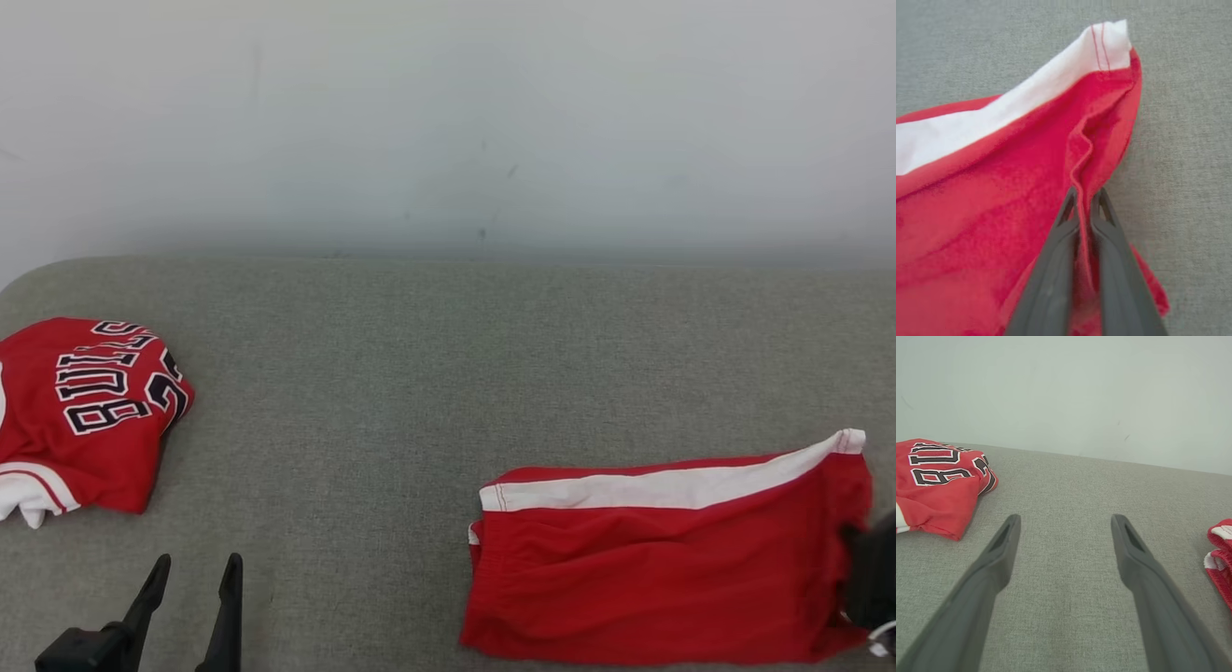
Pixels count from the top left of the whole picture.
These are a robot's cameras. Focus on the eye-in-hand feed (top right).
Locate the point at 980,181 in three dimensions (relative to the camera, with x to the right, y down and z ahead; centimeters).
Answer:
(-4.5, 0.7, 13.1)

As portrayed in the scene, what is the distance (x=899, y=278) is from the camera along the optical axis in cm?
12.4

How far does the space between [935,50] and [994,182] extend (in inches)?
5.01

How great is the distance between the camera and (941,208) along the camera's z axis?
131mm

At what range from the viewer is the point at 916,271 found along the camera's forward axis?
12.4cm

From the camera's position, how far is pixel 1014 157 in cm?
13.0

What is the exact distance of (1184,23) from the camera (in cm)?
14.8

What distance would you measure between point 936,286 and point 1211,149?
0.16 meters

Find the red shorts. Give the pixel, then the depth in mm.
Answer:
(936,209), 131 mm

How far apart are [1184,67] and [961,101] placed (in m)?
0.15

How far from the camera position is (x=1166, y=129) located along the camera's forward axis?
0.13 meters

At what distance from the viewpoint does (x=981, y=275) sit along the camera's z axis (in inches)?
4.53

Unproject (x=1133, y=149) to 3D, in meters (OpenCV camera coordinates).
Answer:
(0.039, -0.011, 0.126)

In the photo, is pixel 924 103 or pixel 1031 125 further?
pixel 924 103

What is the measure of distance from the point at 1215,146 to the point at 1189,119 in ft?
0.07

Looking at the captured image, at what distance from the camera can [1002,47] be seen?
0.557 ft

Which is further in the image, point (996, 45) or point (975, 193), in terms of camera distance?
point (996, 45)

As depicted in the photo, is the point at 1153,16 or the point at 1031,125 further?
the point at 1153,16
